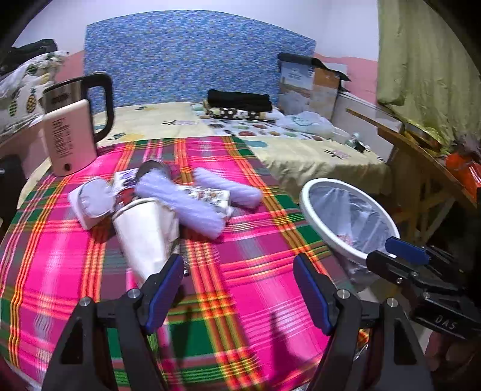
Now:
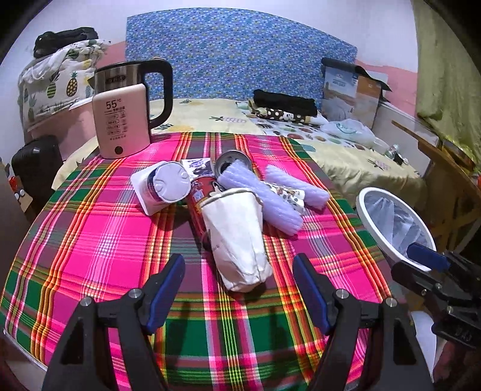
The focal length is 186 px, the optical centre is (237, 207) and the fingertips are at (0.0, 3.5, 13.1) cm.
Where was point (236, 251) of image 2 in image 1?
[139, 261]
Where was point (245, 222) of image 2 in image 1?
[147, 232]
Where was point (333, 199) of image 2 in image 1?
[271, 195]
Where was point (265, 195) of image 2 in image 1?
[179, 201]
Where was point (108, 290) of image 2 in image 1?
[57, 302]
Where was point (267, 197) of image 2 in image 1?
[181, 203]
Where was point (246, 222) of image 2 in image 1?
[147, 232]
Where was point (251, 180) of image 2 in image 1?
[166, 188]
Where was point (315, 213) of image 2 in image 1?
[247, 213]
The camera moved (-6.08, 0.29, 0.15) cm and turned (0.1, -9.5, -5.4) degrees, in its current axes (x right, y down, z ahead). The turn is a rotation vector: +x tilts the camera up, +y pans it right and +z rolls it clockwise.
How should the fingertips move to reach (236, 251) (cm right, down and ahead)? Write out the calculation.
Match in image 1: (139, 261)
Lens distortion: too large to triangulate
Depth by eye: about 14.5 cm
Right of the camera = (x - centre x) * depth / focal length = (236 - 237) * 14.5 / 186 = -0.1 cm
Down from the camera = (y - centre y) * depth / focal length = (251 - 207) * 14.5 / 186 = 3.4 cm
From the fingertips = (right, down, depth) - fingertips = (-0.1, 3.4, 14.5) - (0.0, 3.5, 13.1) = (-0.1, -0.1, 1.4) cm
Between the fingers? maybe
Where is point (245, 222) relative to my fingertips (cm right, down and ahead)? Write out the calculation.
Match in image 1: (147, 232)
Lens distortion: too large to triangulate
Depth by eye: about 15.4 cm
Right of the camera = (x - centre x) * depth / focal length = (245 - 237) * 15.4 / 186 = 0.7 cm
Down from the camera = (y - centre y) * depth / focal length = (222 - 207) * 15.4 / 186 = 1.2 cm
From the fingertips = (right, down, depth) - fingertips = (0.7, 1.2, 15.4) - (0.0, 3.5, 13.1) = (0.7, -2.3, 2.3) cm
Between the fingers? no
